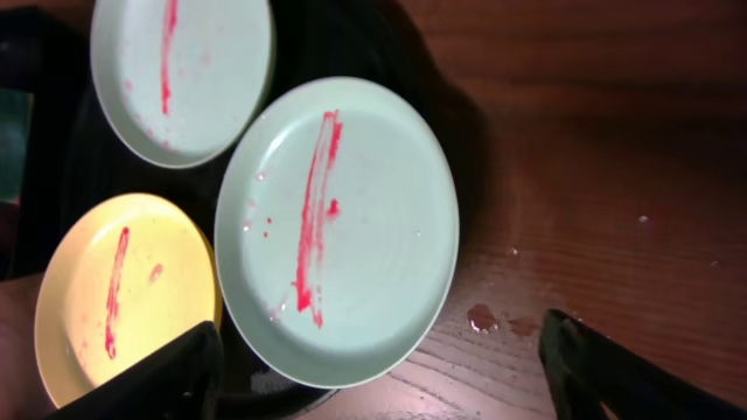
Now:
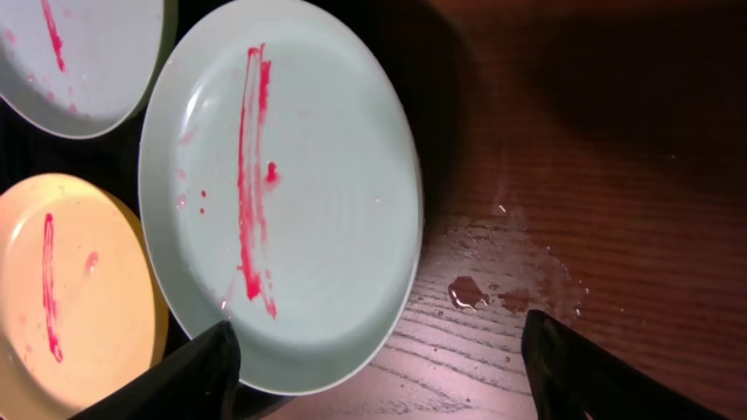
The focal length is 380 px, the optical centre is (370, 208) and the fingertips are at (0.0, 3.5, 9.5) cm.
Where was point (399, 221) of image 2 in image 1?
[435, 251]
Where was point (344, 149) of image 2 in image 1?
[396, 194]
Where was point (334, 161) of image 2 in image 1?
[386, 202]
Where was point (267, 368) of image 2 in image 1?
[310, 367]
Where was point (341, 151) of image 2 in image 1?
[393, 194]
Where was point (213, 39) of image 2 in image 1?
[299, 103]
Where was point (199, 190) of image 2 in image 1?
[265, 217]
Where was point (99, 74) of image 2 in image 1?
[196, 120]
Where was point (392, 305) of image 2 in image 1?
[423, 320]
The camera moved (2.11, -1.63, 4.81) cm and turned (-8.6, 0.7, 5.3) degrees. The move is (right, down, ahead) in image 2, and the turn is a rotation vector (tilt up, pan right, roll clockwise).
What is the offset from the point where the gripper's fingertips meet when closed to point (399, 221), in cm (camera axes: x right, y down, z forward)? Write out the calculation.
In image 1: (435, 251)
Lens distortion: small
Corrected for the turn = (435, 251) rotated by (8.6, -0.7, -5.3) degrees = (431, 188)
Shift in y = 188 - 221 = -33 px
Pixels from centre = 188 - 208 = -20 px
Depth = (focal length · move down - pixels from centre · move ahead) / shift = (380 · (-1.63) - (-20) · 4.81) / (-33) = (-619.4 - (-96.2)) / (-33) = -523.2 / (-33) = 15.9 cm
Right of the camera = (x - centre x) · depth / focal length = (399 - 370) · 15.9 / 380 = 1.2 cm
Down from the camera = (y - centre y) · depth / focal length = (221 - 208) · 15.9 / 380 = 0.5 cm
Offset = (right, down, depth) - fingertips = (1.2, 0.5, 15.9) - (0.0, 3.5, 9.5) = (1.2, -3.0, 6.4) cm
Between the fingers? no
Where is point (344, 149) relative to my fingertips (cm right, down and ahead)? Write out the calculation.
In image 1: (396, 194)
Lens distortion: small
Corrected for the turn = (396, 194) rotated by (8.6, -0.7, -5.3) degrees = (388, 134)
Shift in x = 388 - 344 = 44 px
Pixels from centre = 388 - 370 = 18 px
Depth = (focal length · move right - pixels from centre · move ahead) / shift = (380 · 2.11 - 18 · 4.81) / 44 = (801.8 - 86.58) / 44 = 715.22 / 44 = 16.3 cm
Right of the camera = (x - centre x) · depth / focal length = (344 - 370) · 16.3 / 380 = -1.1 cm
Down from the camera = (y - centre y) · depth / focal length = (149 - 208) · 16.3 / 380 = -2.5 cm
Offset = (right, down, depth) - fingertips = (-1.1, -2.5, 16.3) - (0.0, 3.5, 9.5) = (-1.1, -6.0, 6.8) cm
Between the fingers? no
